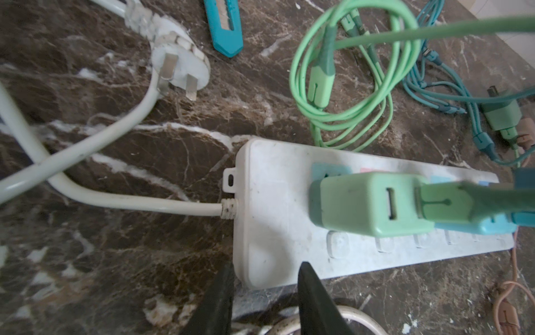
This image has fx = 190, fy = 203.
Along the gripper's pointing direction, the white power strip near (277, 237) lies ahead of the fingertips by 1.5 cm.
